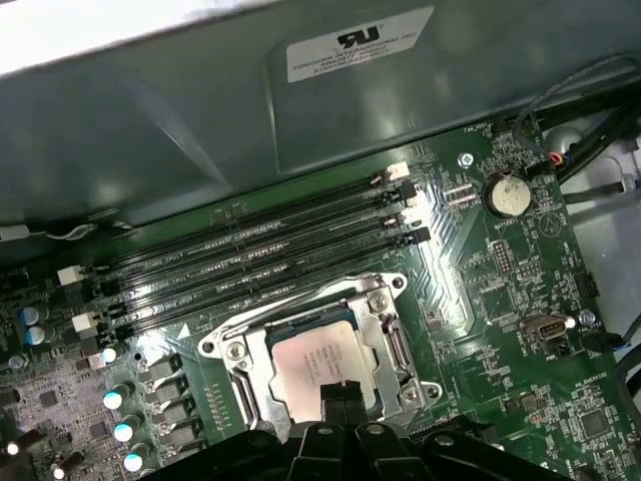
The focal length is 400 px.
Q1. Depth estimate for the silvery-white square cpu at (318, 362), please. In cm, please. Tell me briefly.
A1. 18.0 centimeters or so.

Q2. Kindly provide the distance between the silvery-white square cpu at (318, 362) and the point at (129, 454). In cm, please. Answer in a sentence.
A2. I'd say 9.2 centimeters.

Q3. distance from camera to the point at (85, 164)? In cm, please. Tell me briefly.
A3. Depth: 9.7 centimeters.

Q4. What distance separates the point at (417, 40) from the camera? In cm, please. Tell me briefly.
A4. Around 8.7 centimeters.

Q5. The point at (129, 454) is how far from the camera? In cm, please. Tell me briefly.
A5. Approximately 17.2 centimeters.

